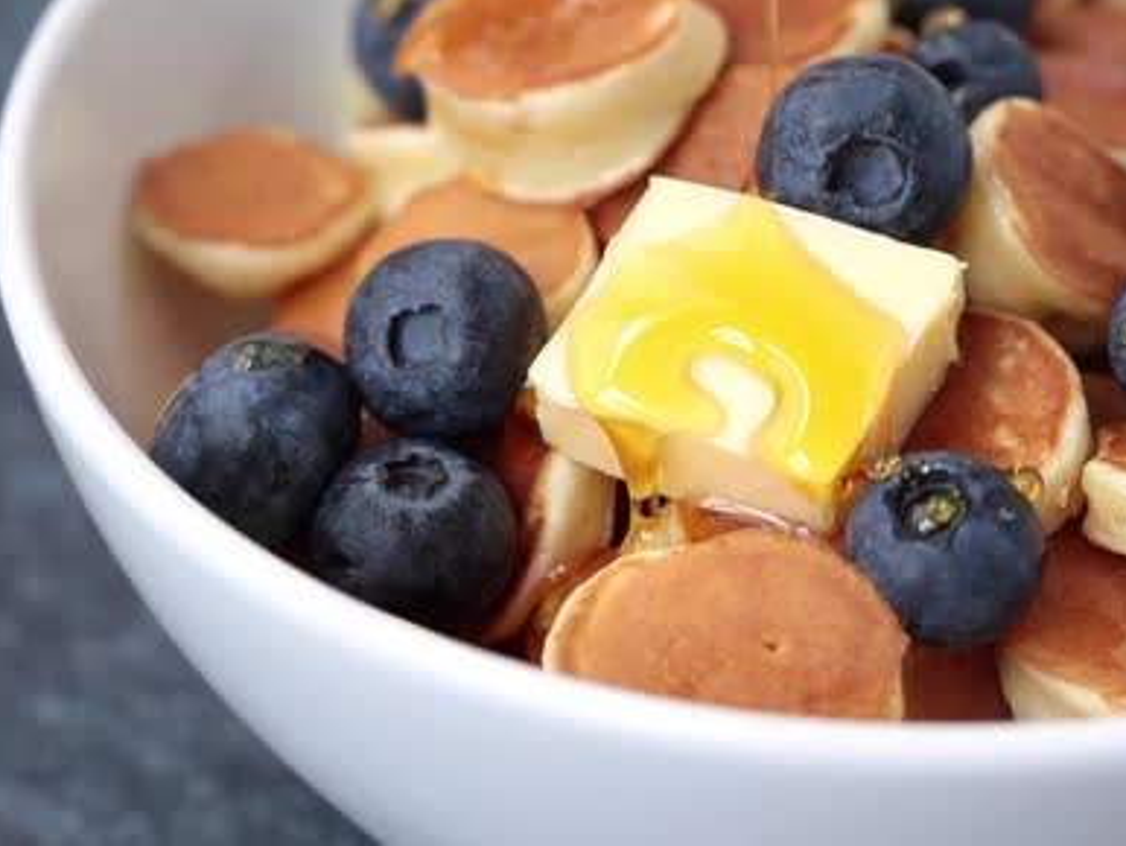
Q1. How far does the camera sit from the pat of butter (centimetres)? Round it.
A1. approx. 24 centimetres

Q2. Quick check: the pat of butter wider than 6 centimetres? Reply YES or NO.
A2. NO

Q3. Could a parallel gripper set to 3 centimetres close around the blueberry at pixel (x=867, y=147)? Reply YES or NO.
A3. YES

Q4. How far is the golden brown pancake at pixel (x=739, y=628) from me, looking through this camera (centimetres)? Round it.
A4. approx. 22 centimetres

